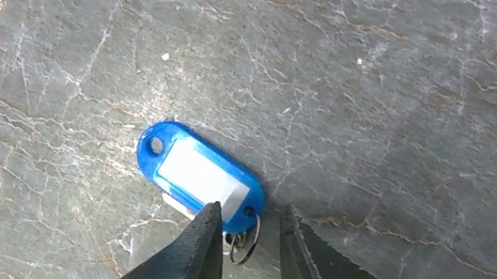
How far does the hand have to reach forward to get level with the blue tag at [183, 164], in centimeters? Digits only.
1.5
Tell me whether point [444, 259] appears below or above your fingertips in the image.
below
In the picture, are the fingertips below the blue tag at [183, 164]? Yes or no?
yes
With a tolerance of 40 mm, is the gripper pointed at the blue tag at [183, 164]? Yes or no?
yes
